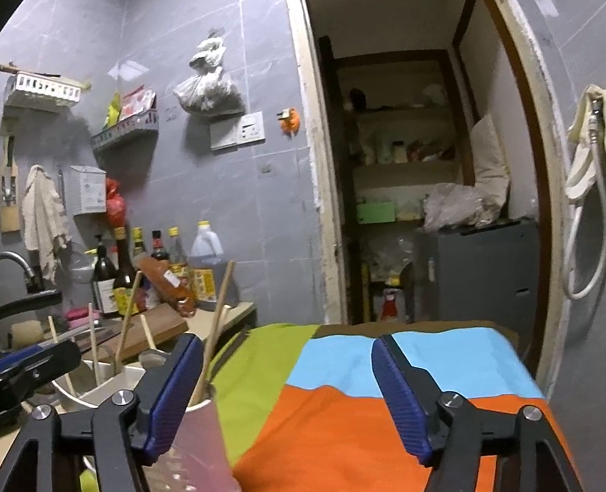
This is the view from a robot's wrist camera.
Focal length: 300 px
the surface at (322, 245) or the striped cloth located at (365, 446) in front:
the striped cloth located at (365, 446)
range the surface at (315, 226) to the surface at (263, 475):
64.3 cm
dist the surface at (355, 345) to the striped cloth located at (365, 446):
21.6 cm
the surface at (224, 254) distance to camera:
80.1 cm
